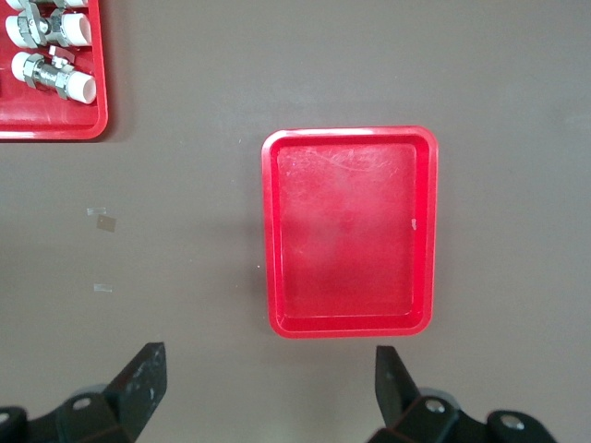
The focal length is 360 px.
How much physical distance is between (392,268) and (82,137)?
52.6 cm

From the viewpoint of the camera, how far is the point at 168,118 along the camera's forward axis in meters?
0.553

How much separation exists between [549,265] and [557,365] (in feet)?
0.601

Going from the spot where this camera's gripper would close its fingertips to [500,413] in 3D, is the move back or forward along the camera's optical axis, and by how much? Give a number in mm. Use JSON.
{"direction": "back", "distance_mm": 64}

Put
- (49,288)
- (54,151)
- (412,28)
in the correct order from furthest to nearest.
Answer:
(49,288) > (54,151) > (412,28)

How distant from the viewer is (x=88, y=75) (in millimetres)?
532

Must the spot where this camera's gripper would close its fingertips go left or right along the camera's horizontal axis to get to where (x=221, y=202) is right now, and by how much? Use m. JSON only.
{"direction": "left", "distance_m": 0.112}

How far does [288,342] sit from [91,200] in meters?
0.402

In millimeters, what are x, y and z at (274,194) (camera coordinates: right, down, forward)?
(-36, -44, 554)

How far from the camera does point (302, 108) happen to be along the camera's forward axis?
54.9cm

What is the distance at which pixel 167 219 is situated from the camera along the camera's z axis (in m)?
0.580

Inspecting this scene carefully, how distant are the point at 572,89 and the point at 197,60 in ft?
1.881

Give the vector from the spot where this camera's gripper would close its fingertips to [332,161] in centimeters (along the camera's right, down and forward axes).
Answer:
(6.6, -15.7, 39.7)

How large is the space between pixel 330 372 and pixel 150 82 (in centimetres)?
56.0

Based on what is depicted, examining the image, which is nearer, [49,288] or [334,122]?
[334,122]

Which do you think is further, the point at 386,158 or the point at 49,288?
the point at 49,288

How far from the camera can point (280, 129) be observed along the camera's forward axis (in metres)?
0.554

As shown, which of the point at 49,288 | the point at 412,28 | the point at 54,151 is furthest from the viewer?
the point at 49,288

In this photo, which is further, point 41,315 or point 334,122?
point 41,315

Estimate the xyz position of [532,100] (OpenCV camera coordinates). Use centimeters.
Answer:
(36.0, -18.9, 54.3)

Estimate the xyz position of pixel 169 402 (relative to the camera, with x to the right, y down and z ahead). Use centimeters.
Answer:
(-23.0, 32.3, 63.6)

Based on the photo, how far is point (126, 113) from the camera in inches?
21.72

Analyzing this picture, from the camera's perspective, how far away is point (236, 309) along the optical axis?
60.5 centimetres

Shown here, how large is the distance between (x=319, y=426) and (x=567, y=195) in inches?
22.63

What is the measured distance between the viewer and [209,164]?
1.852 ft

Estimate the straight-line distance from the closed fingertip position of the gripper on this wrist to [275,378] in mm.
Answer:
511

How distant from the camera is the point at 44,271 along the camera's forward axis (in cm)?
59.7
